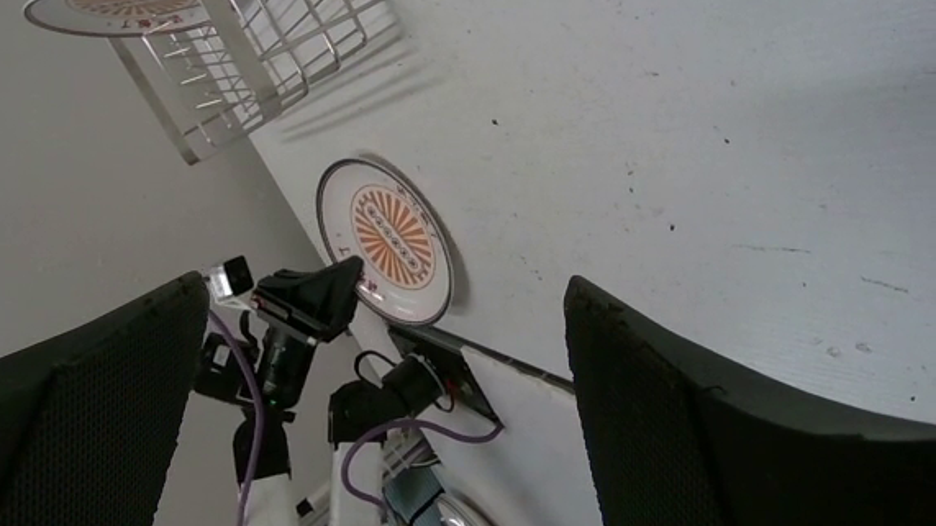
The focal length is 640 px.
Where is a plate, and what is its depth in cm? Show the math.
Position in the image: (372, 217)
Endpoints: (332, 165), (441, 315)
Span in the image = sqrt((441 - 332)^2 + (315 - 165)^2) = 185 px
Actual span: about 19.0 cm
Distance = focal length * actual span / span in the image = 640 * 19.0 / 185 = 65.7 cm
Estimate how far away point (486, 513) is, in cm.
105.2
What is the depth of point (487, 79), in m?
0.385
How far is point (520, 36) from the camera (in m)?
0.341
